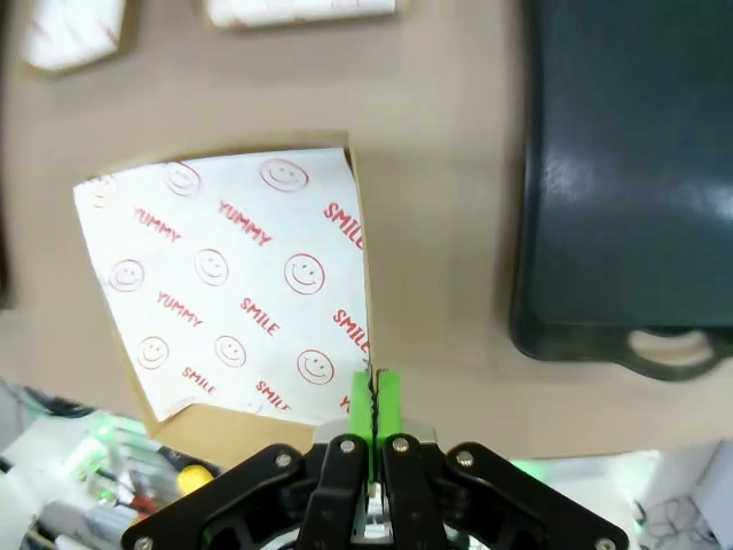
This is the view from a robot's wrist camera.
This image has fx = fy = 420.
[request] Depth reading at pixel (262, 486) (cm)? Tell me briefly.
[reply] Somewhere near 9 cm.
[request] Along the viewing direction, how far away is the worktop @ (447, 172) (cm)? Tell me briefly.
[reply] 26 cm, roughly.
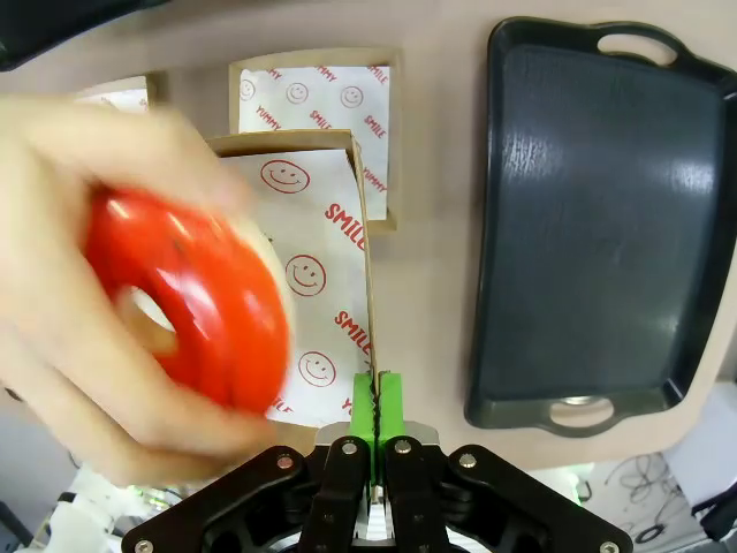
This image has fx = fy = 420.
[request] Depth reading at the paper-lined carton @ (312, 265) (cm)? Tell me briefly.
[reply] Somewhere near 15 cm.
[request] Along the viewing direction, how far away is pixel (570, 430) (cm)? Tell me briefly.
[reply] 41 cm, roughly.
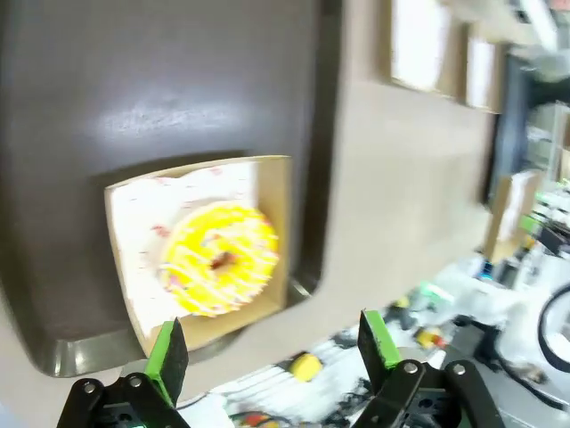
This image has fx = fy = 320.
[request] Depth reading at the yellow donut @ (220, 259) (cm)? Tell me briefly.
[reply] Somewhere near 24 cm.
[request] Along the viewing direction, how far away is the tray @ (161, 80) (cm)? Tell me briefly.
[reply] 21 cm, roughly.
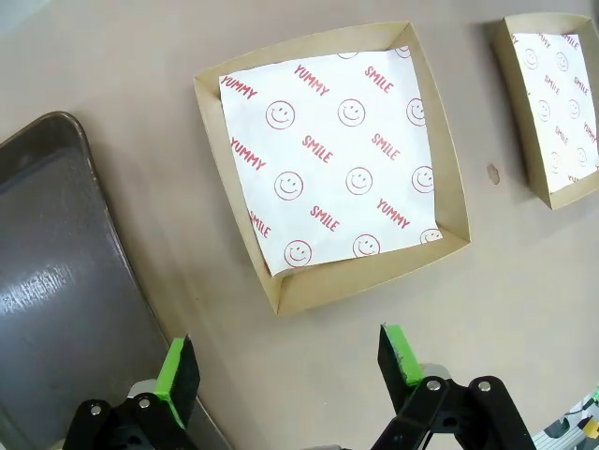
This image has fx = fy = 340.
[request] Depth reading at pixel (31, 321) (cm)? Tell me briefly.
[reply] Somewhere near 21 cm.
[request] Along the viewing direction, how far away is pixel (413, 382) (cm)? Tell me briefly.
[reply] 10 cm, roughly.
